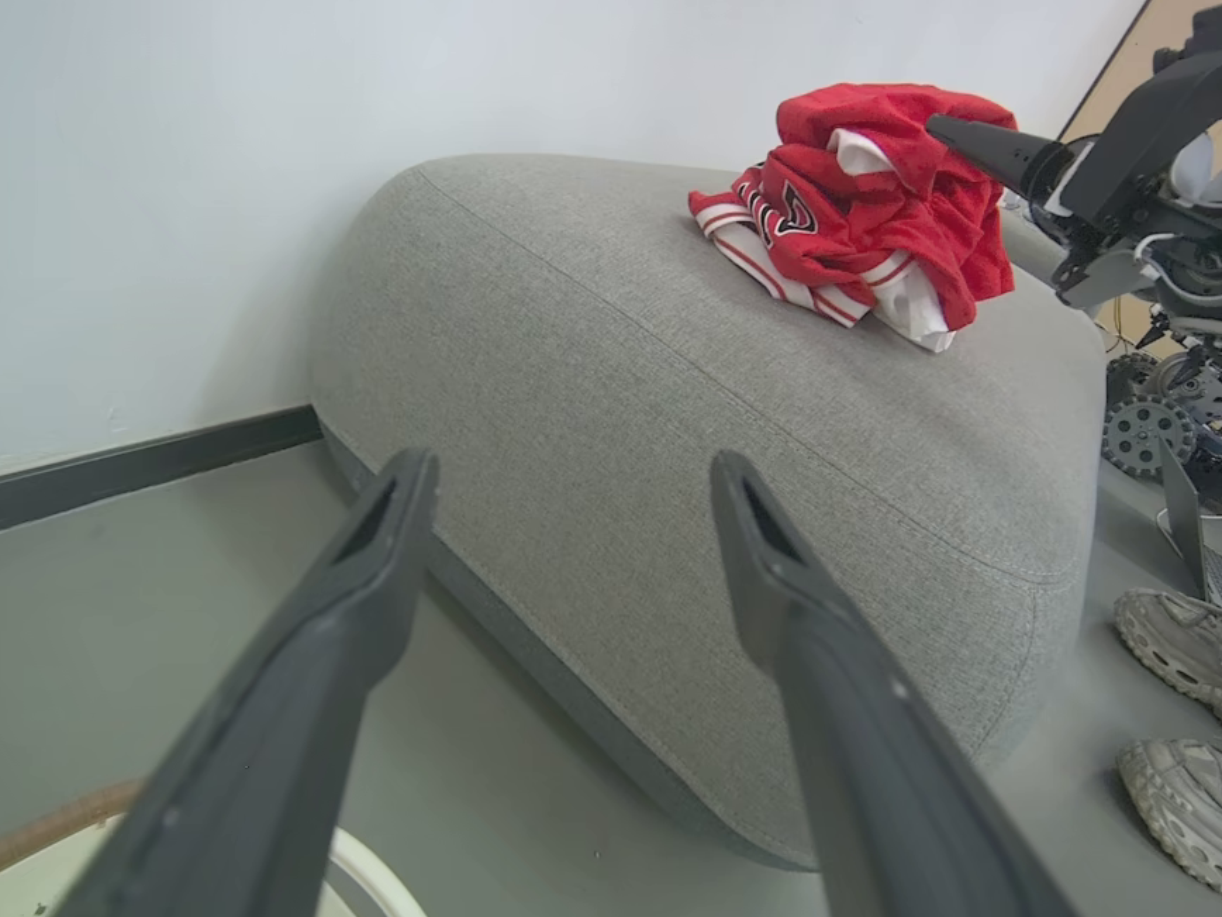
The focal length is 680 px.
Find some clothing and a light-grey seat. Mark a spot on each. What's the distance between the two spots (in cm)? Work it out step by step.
Clothing: pixel (859, 213), depth ≈ 42.2 cm
Light-grey seat: pixel (676, 375), depth ≈ 38.5 cm
Difference across the image ≈ 16.0 cm
Depth difference = 42.2 − 38.5 = 3.7 cm
Total distance = √(difference across the image² + depth difference²) = √(16.0² + 3.7²) = 16.4 cm
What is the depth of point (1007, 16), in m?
1.191
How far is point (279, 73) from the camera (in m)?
0.452
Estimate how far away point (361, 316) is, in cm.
49.7
